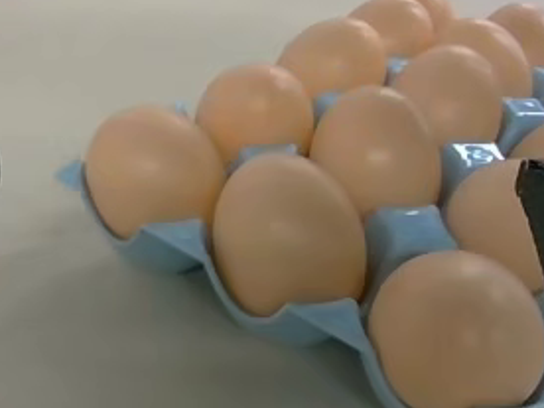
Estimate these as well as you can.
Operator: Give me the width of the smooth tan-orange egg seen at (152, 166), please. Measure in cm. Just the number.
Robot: 3.5
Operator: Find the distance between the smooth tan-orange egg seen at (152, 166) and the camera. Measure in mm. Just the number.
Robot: 200
